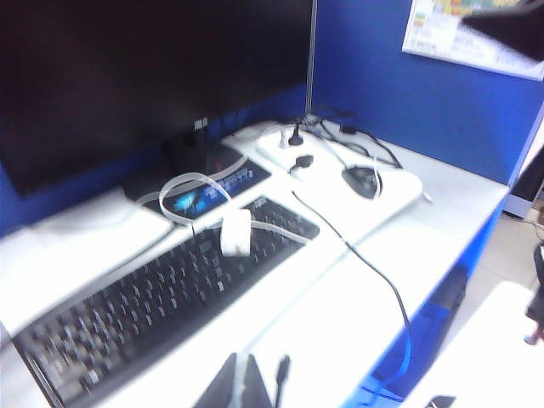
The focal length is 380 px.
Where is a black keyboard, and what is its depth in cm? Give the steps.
Location: (95, 342)
Endpoints: (37, 379), (268, 231)
Apparent span = sqrt((268 - 37)^2 + (379 - 231)^2) = 274 px
True span: about 36.9 cm
Distance = focal length * true span / apparent span = 380 * 36.9 / 274 = 51.2 cm
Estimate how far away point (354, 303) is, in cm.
62.0
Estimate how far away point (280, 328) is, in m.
0.58
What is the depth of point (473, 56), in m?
0.82
